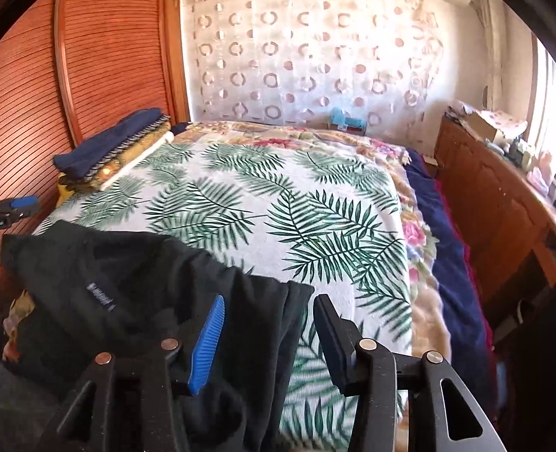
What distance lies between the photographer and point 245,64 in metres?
1.743

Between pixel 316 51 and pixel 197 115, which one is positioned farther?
pixel 197 115

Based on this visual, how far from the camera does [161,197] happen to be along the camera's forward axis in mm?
360

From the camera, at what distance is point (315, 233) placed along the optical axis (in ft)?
0.955

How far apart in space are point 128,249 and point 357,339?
267 mm

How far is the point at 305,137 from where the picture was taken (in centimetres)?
125.8

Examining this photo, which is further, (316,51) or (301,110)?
(301,110)

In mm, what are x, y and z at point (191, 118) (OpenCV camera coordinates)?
(-897, -1147, 2199)

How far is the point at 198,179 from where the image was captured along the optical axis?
0.400m

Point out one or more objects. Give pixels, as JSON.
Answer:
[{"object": "wooden sideboard", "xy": [497, 209]}]

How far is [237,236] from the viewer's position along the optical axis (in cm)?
28.7

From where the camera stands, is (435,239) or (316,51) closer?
(435,239)

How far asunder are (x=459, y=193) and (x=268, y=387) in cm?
178.3

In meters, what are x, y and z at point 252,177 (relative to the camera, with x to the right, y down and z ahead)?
(-0.042, -0.083, 0.400)

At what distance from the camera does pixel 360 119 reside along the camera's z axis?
182.0 cm

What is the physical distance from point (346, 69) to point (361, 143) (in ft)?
3.037

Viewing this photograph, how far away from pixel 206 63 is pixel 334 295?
235.7 cm

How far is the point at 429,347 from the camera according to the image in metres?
0.389
